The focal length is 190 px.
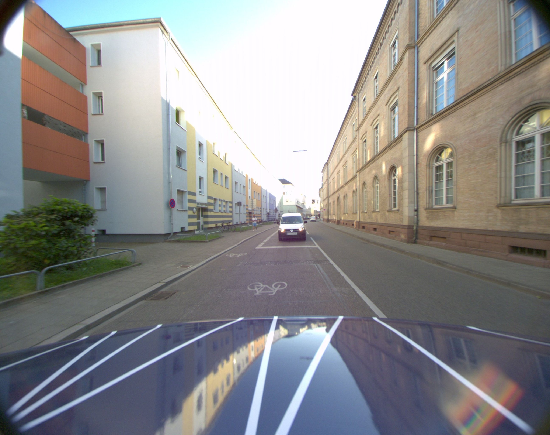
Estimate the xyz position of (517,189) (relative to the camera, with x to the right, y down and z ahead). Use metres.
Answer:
(7.64, -0.96, 6.10)

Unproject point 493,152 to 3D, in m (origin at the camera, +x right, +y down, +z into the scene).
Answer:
(7.26, -2.23, 6.44)

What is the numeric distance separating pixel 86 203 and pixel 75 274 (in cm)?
885

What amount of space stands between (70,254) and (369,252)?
34.8 feet

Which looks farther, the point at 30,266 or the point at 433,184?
the point at 433,184

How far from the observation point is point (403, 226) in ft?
35.1

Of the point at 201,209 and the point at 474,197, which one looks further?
the point at 201,209

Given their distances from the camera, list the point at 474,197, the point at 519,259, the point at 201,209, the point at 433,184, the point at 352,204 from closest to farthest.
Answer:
the point at 519,259
the point at 474,197
the point at 433,184
the point at 201,209
the point at 352,204

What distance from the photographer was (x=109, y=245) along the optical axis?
11219 mm

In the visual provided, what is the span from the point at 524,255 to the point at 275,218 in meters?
42.0

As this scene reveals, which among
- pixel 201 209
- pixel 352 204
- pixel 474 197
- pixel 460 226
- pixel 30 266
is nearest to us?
pixel 30 266

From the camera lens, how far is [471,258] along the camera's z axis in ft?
22.9

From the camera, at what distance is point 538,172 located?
5.53 m

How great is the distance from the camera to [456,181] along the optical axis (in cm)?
771

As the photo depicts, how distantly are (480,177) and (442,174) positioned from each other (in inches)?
75.1

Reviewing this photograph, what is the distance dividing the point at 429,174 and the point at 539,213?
424cm

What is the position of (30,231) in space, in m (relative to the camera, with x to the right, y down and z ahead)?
(-5.41, 0.26, 4.26)

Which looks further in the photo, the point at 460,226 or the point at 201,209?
the point at 201,209

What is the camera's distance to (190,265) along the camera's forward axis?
23.0 ft

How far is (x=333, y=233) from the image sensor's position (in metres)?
18.5

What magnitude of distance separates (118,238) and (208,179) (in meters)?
7.89

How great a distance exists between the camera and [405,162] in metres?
10.2

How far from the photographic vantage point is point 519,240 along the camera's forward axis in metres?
5.74
